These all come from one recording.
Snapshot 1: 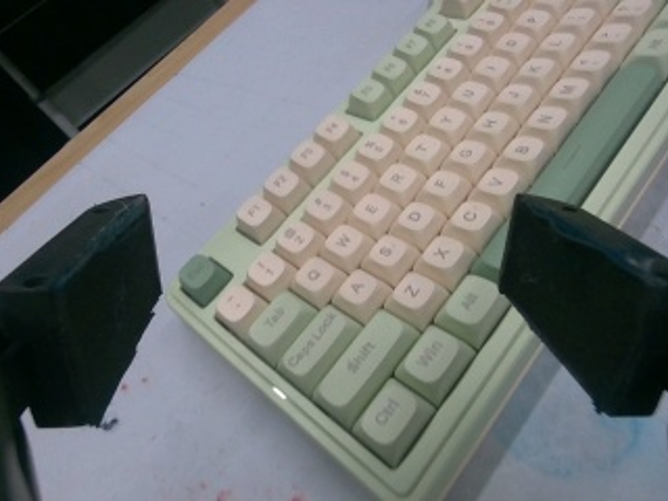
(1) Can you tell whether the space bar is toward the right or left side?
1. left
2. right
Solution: 2.
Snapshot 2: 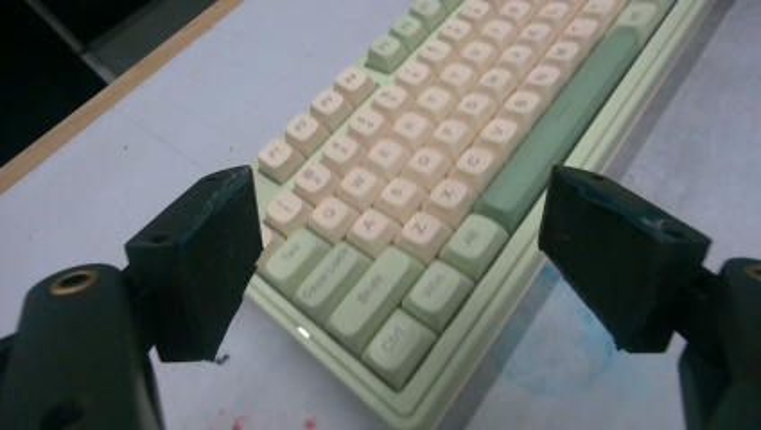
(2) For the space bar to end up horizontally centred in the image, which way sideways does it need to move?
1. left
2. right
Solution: 1.
